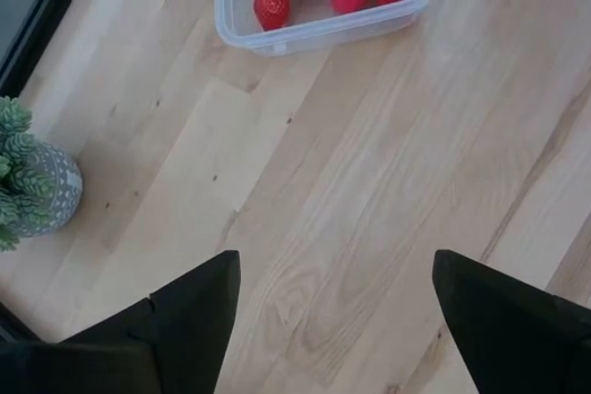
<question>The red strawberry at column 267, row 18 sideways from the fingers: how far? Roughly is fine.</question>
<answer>Left: 5 cm</answer>
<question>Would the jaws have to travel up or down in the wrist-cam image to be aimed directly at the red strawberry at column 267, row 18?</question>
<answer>Up</answer>
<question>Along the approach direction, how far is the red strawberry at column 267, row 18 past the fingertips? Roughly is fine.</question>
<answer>25 cm</answer>
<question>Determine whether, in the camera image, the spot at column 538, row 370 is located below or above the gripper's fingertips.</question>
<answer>Below</answer>
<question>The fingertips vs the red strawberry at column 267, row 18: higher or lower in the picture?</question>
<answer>Lower</answer>
